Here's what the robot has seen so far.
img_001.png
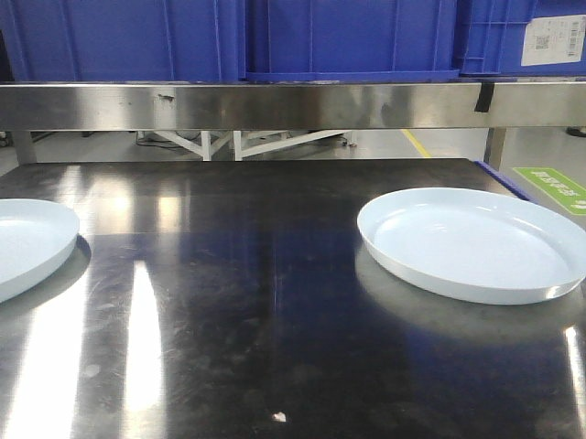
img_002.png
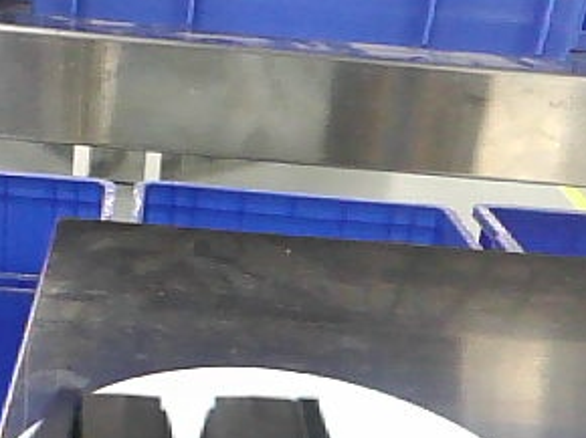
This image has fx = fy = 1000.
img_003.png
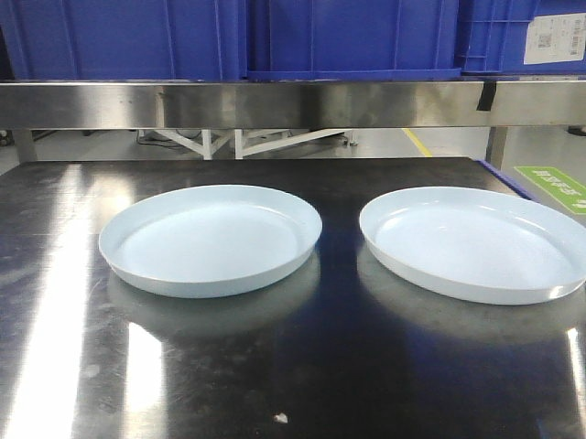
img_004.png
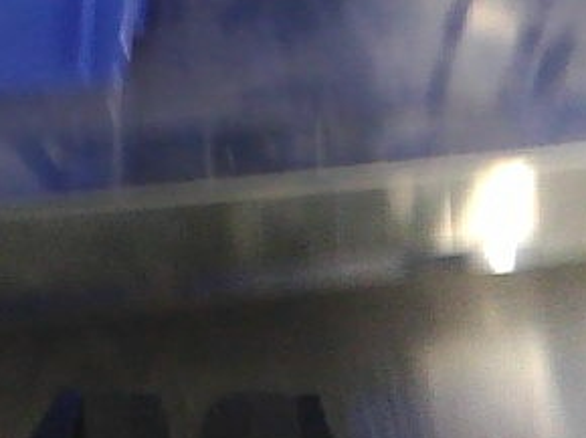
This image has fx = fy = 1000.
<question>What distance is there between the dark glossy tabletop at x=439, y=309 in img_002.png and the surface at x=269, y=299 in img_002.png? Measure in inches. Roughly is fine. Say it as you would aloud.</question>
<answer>Three inches.</answer>
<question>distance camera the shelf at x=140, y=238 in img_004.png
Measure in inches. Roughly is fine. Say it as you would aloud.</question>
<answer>Seventeen inches.</answer>
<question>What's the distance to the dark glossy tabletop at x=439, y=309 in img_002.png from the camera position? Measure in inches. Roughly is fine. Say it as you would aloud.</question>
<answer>Twenty inches.</answer>
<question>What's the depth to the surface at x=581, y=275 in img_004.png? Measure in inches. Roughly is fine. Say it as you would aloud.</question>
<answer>Twenty-two inches.</answer>
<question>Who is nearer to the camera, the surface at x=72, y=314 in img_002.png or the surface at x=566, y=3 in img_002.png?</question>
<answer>The surface at x=72, y=314 in img_002.png.</answer>
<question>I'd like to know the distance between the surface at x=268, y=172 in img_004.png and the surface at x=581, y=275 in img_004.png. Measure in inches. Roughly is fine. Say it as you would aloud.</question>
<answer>Nine inches.</answer>
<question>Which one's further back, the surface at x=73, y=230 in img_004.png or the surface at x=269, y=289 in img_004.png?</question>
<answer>The surface at x=269, y=289 in img_004.png.</answer>
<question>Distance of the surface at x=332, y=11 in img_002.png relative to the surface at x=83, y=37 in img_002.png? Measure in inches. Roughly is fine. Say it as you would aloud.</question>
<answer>Six inches.</answer>
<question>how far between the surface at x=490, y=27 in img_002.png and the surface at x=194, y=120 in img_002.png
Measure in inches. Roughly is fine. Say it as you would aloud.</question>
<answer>Seven inches.</answer>
